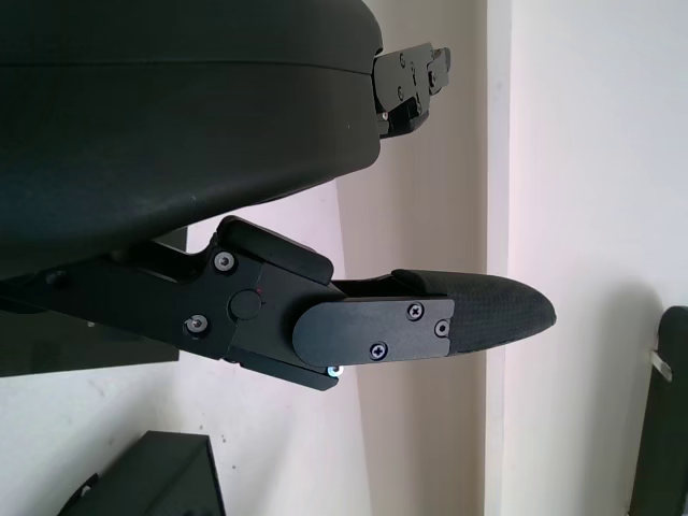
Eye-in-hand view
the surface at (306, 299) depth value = 8.0 centimeters
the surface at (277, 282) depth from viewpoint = 7.8 centimeters
